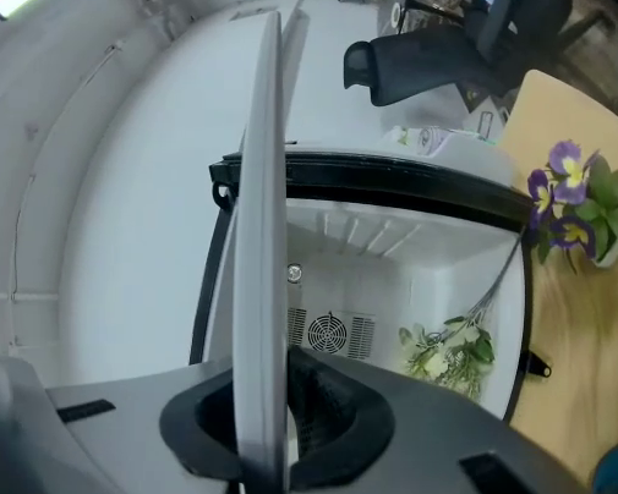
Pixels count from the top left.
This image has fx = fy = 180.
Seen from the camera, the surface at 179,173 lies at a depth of 76 centimeters.
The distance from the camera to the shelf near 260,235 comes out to 7 centimeters.
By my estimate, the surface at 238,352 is 6 centimeters from the camera.
